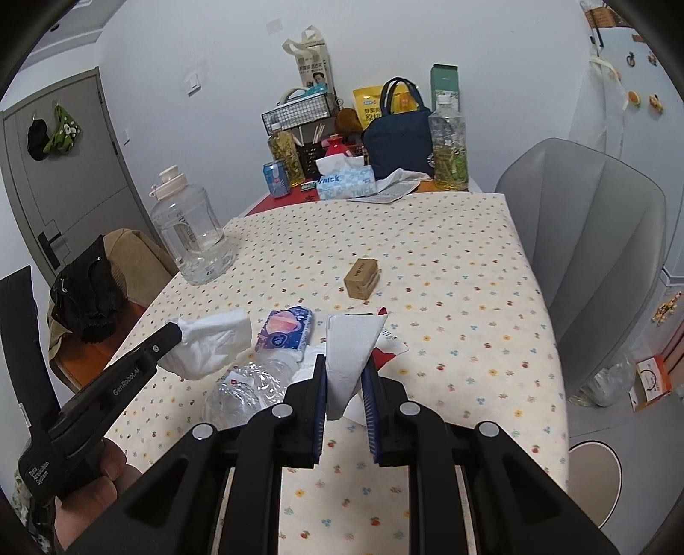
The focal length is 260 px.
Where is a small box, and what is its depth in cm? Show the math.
Pixel: (362, 278)
Edge pixels: (350, 297), (375, 259)
Span in pixels = √((375 - 350)² + (297 - 259)²) = 45 px
Real span ≈ 5.9 cm
Depth = focal length × real span / span in pixels = 260 × 5.9 / 45 = 34.1 cm
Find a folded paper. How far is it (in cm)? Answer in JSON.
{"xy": [349, 342], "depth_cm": 12.0}
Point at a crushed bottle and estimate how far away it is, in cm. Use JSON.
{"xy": [252, 389], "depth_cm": 21.5}
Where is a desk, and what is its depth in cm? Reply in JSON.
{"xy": [449, 273], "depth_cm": 33.5}
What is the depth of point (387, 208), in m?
0.527
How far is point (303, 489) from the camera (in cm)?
17.2
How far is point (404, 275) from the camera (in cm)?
35.2
